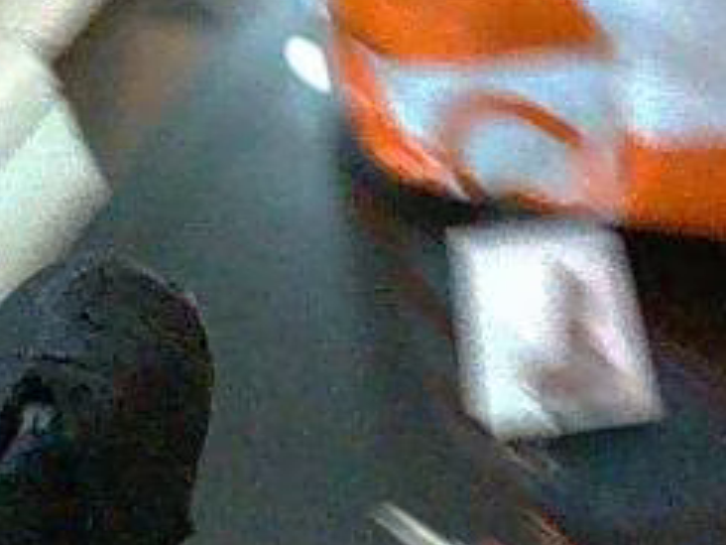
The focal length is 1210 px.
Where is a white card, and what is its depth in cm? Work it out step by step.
Pixel: (554, 349)
Endpoints: (456, 337), (640, 317)
Apparent span = √((640 − 456)² + (337 − 317)²) = 185 px
Physical span ≈ 5.8 cm
Depth = focal length × physical span / apparent span = 1210 × 5.8 / 185 = 37.9 cm
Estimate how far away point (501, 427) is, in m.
0.352
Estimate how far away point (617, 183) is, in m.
0.368
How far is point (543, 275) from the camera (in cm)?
38.9
